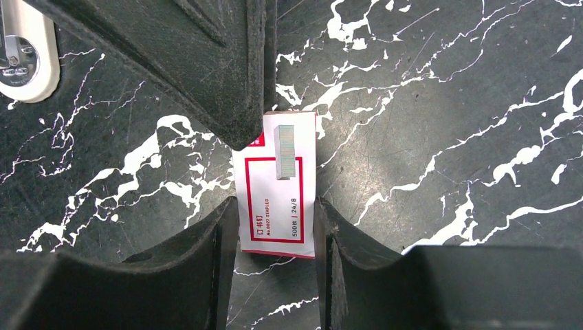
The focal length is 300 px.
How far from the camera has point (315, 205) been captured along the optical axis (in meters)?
0.138

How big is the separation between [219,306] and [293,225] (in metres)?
0.056

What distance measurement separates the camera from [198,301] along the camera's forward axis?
74mm

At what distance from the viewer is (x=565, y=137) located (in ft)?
0.523

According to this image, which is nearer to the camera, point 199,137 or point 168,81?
point 168,81

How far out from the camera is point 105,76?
0.172 m

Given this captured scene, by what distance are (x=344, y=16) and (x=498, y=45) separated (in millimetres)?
84

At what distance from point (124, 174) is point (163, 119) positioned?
0.135 ft

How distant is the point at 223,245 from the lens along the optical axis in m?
0.101

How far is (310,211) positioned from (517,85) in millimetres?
132

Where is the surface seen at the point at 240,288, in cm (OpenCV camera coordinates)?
(-3.1, 7.1, 17.6)

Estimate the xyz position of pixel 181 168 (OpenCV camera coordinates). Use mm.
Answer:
(-64, 0, 173)

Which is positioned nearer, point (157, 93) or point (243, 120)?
point (243, 120)

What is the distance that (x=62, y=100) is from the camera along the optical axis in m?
0.175

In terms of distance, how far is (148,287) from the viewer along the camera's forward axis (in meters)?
0.049

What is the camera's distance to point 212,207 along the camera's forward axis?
174mm

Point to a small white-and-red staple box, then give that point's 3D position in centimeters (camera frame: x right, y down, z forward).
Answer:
[278, 199], at (-0.6, 1.5, 14.2)

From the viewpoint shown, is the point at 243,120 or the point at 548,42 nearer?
the point at 243,120
